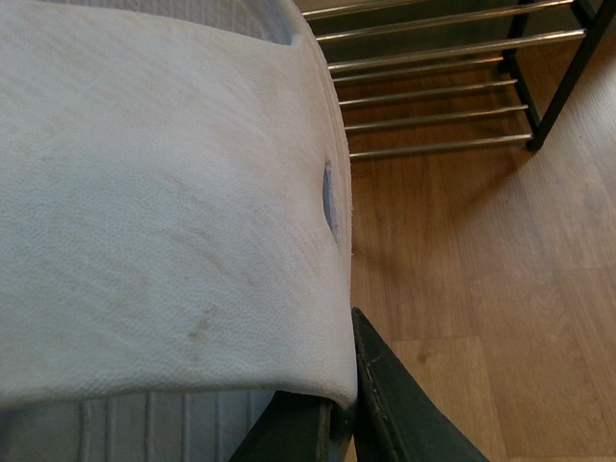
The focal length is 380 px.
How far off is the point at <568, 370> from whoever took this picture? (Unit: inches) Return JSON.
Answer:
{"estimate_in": 18}
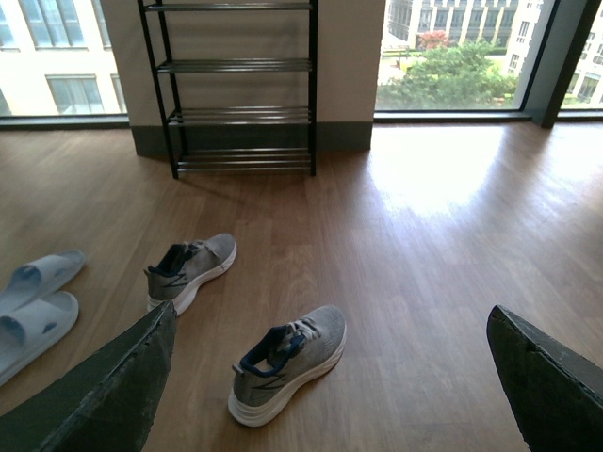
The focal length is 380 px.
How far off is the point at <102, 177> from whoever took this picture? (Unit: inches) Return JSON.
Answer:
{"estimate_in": 50}
